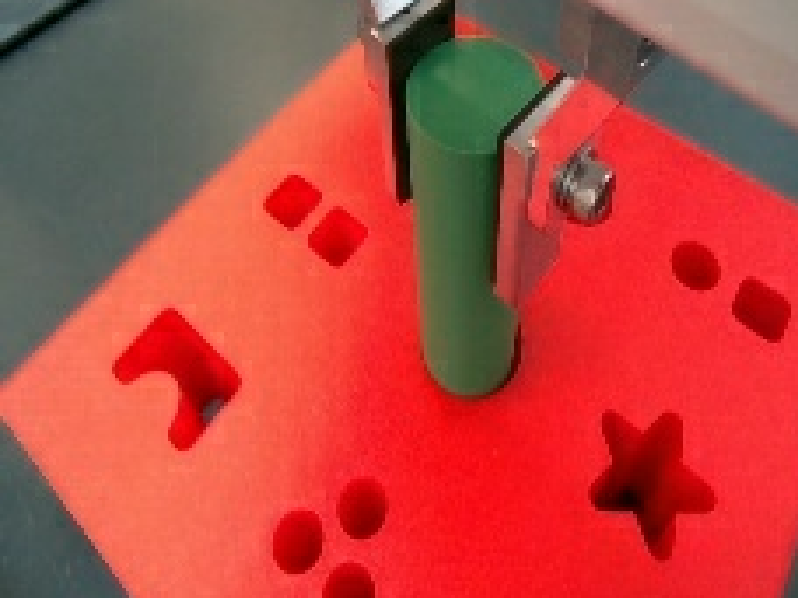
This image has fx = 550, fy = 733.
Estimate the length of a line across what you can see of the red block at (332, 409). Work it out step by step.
True span ≈ 24.6 cm
Opposite edges: (61, 330), (797, 545)
Span in pixels = √((797 - 61)² + (545 - 330)²) = 767 px
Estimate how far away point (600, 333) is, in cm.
18.9
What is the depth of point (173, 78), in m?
0.332
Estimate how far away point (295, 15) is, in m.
0.358
